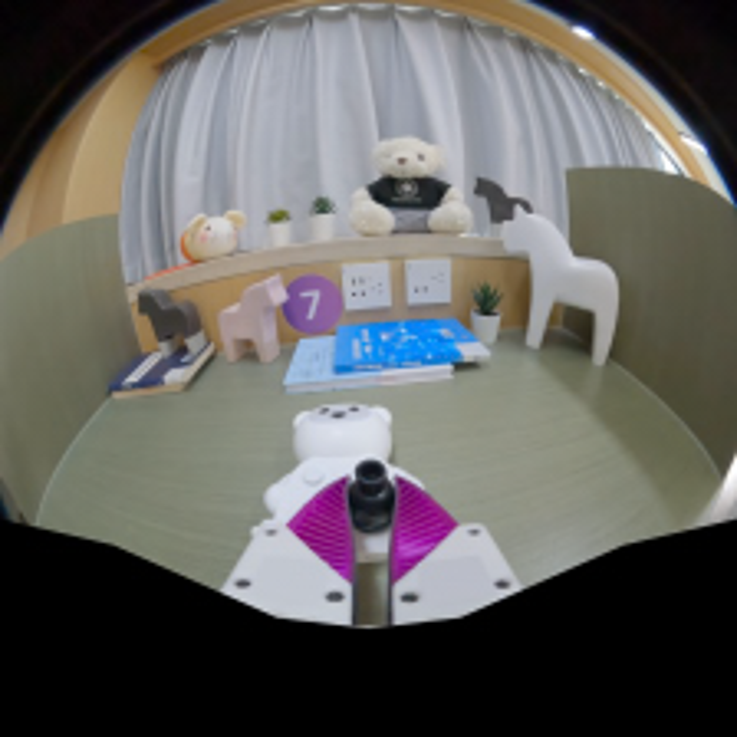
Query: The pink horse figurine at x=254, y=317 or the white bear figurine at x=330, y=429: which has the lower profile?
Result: white bear figurine
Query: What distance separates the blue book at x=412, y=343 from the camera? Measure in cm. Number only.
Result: 45.7
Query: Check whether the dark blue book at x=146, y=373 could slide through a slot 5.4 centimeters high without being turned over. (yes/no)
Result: yes
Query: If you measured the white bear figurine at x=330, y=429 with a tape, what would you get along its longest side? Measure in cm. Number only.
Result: 8.2
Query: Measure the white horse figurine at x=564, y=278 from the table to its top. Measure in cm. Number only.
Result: 23.7
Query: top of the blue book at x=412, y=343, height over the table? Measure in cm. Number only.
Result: 3.2
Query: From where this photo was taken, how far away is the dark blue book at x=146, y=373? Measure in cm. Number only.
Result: 42.9
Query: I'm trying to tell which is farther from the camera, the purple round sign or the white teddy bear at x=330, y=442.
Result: purple round sign
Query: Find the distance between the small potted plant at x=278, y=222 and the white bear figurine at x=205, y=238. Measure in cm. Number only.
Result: 16.9
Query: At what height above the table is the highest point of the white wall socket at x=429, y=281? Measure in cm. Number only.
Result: 14.4
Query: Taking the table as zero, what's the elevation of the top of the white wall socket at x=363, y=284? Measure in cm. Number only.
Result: 14.6
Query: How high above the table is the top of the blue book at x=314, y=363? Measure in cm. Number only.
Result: 1.8
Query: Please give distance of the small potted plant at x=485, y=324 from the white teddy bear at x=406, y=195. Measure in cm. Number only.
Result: 30.4
